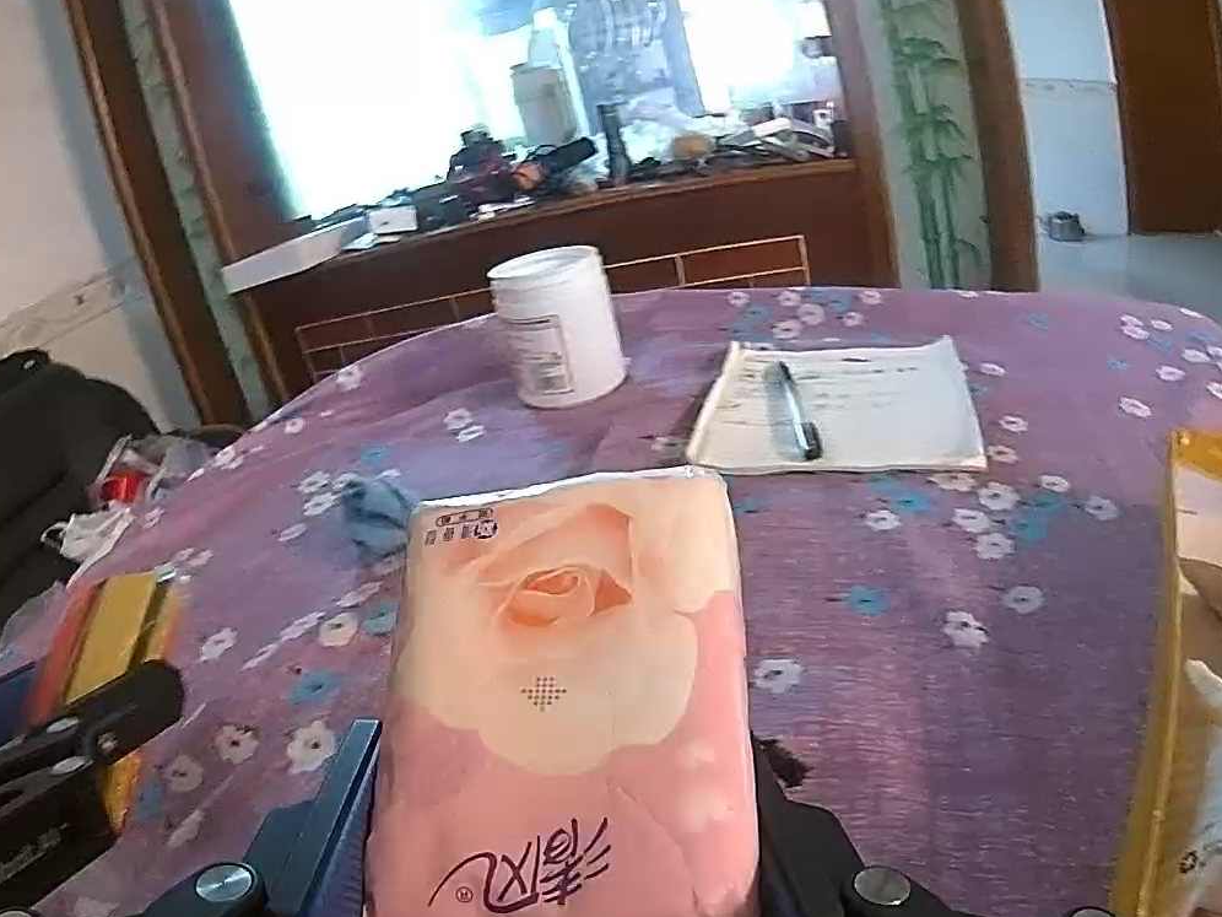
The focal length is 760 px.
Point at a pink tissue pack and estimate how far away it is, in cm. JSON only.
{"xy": [564, 713], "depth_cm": 9.8}
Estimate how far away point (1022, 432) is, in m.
0.376
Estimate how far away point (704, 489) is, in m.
0.117
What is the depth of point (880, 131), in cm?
96.3
